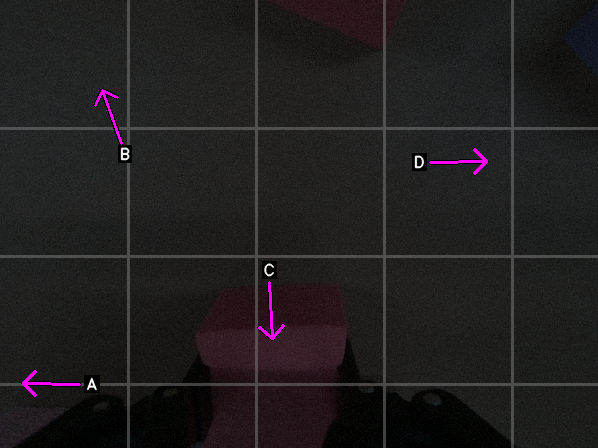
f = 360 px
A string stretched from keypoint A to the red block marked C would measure seventeen centimetres.
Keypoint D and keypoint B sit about nineteen centimetres from each other.
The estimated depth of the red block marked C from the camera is thirteen centimetres.
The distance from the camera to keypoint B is eighteen centimetres.
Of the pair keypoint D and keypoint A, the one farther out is keypoint A.
